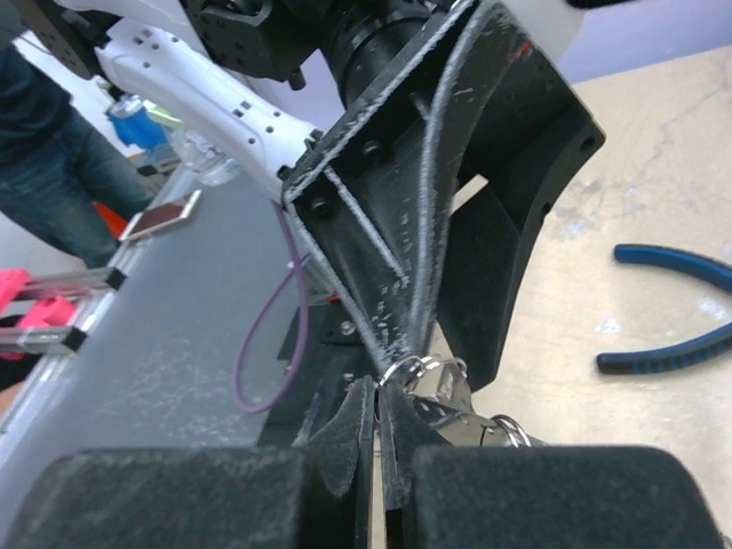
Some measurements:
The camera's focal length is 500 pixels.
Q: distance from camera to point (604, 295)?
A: Seen from the camera, point (604, 295) lies at a depth of 38.5 cm.
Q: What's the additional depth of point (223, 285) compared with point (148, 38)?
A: From the viewpoint, point (223, 285) is farther than point (148, 38) by approximately 22.3 cm.
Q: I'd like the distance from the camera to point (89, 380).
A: Along the camera's viewing axis, point (89, 380) is 65.5 cm out.
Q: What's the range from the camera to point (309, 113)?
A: Relative to the camera, point (309, 113) sits at a depth of 76.7 cm.
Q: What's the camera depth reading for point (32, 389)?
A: The camera depth at point (32, 389) is 71.6 cm.
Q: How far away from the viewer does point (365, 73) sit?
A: The z-distance from the camera to point (365, 73) is 20.9 cm.
